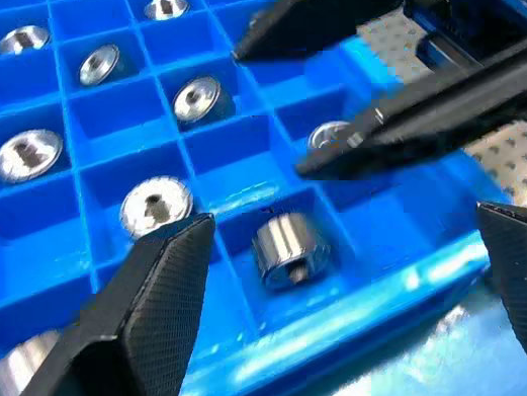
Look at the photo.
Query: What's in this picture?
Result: Dark gripper fingers are over a blue compartment tray holding shiny metal cylindrical parts.
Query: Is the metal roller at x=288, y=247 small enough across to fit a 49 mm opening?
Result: yes
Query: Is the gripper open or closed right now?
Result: The gripper is open.
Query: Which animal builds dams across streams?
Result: The beaver
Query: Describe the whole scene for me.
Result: A blue plastic tray divided into square compartments fills most of the view, with small silver cylinders in some compartments and others left empty. Dark gripper fingers reach in from the edges, and one cylinder near the front lies on its side. A metallic surface shows around the tray, with a pattern of small holes at the upper right.
